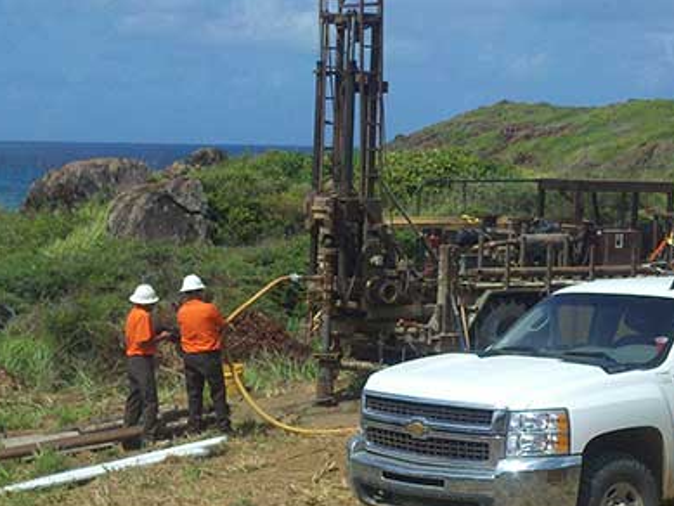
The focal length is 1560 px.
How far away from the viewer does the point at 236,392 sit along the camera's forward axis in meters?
19.1

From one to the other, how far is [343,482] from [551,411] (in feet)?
12.7

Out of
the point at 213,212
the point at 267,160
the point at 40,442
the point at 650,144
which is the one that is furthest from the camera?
the point at 650,144

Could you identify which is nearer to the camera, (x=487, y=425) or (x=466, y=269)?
(x=487, y=425)

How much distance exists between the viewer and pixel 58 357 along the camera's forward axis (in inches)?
841

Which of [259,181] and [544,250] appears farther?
[259,181]

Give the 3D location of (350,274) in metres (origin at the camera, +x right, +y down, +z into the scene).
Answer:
(0.17, 0.25, 18.36)

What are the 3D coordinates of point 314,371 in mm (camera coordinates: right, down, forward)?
(-292, 1565, 20751)

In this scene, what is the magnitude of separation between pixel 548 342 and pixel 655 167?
50.0 metres

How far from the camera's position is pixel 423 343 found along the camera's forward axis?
1898 centimetres

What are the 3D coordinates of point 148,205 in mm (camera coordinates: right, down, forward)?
(-4170, -1060, 35084)

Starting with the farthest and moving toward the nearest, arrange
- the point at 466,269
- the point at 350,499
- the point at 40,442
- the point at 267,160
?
the point at 267,160, the point at 466,269, the point at 40,442, the point at 350,499

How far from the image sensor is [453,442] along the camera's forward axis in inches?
399

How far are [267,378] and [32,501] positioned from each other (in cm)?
750

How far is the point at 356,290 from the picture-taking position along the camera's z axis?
18.3 m

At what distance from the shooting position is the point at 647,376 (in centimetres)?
1027

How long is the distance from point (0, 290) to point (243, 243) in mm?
10940

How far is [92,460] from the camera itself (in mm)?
14809

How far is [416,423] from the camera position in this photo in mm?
10347

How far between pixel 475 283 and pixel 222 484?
665 centimetres

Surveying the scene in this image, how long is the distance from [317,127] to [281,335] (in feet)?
14.3

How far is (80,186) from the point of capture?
42.8m

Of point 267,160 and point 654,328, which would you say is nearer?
point 654,328
